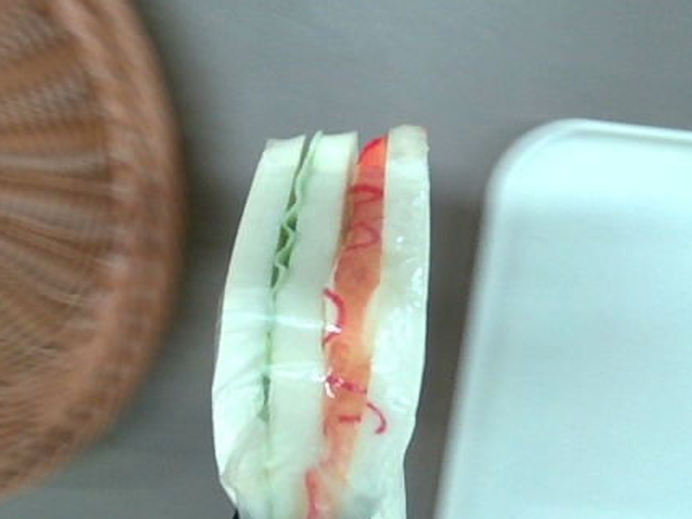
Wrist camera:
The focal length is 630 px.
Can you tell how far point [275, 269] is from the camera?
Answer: 14.0 cm, roughly.
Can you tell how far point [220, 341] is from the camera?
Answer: 13.4 cm, roughly.
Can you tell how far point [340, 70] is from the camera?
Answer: 26.6 cm, roughly.
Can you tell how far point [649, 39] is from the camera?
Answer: 25.8 cm, roughly.
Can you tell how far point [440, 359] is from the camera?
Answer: 29.5 cm, roughly.
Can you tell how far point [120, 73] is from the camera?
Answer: 21.3 cm, roughly.
